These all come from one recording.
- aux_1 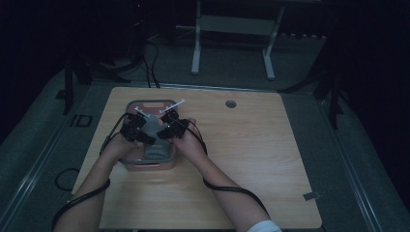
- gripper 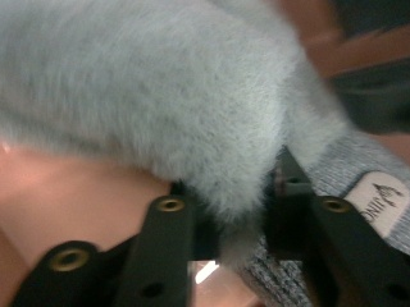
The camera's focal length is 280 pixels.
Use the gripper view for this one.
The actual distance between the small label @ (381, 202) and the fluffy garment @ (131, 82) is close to 10.8 centimeters.
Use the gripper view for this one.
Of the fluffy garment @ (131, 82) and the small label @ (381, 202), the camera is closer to the fluffy garment.
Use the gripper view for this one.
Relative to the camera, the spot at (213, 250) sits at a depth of 8.7 centimeters.
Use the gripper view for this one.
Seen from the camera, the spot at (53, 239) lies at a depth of 12.7 centimeters.
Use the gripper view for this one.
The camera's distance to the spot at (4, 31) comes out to 9.9 centimeters.
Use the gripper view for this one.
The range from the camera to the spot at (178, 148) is 8.9 centimeters.
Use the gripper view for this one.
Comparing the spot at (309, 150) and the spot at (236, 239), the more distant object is the spot at (309, 150).
